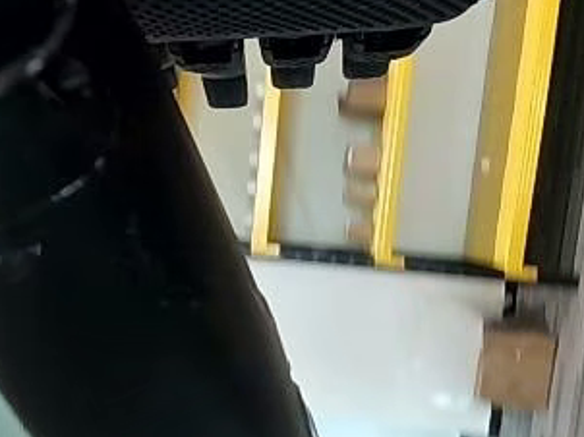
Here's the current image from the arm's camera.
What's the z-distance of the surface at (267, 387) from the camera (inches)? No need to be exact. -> The surface at (267, 387) sits about 3 inches away.
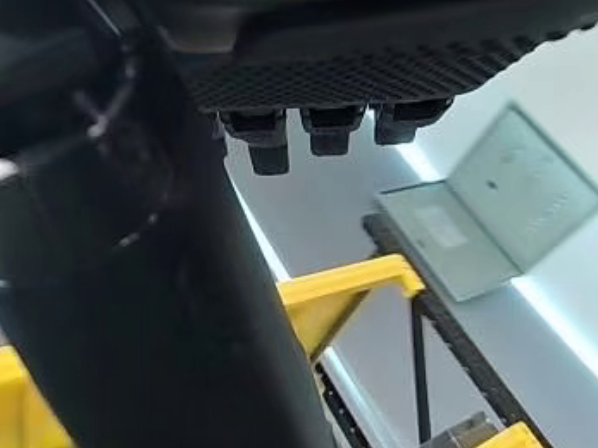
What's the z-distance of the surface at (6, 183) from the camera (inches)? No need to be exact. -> The surface at (6, 183) sits about 2 inches away.
